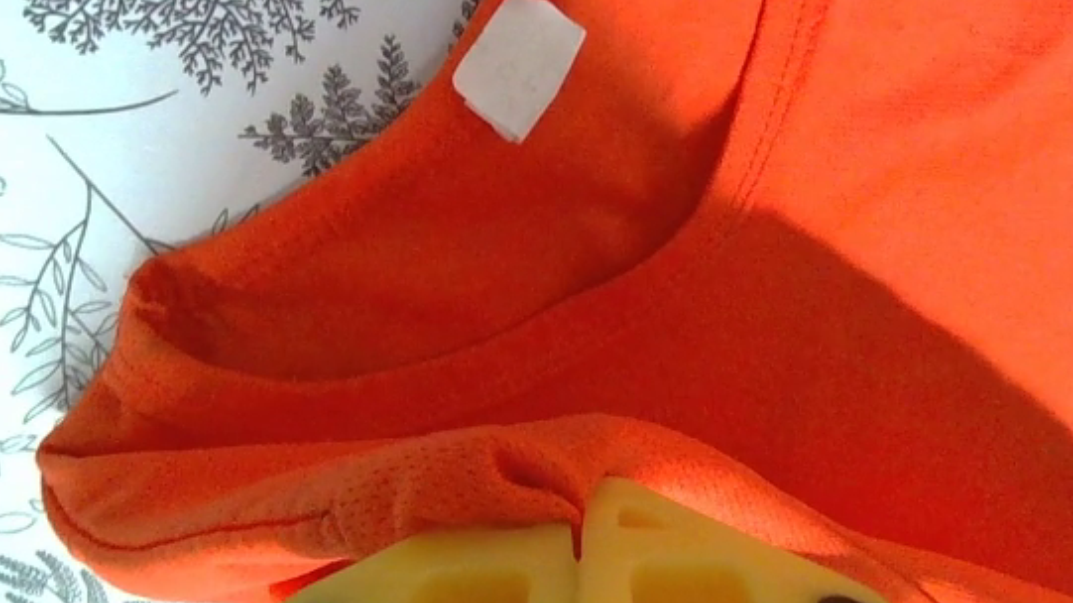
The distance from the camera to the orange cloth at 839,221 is 18.3 cm.
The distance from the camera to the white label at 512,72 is 15.0 cm.
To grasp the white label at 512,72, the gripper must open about 1.8 cm.
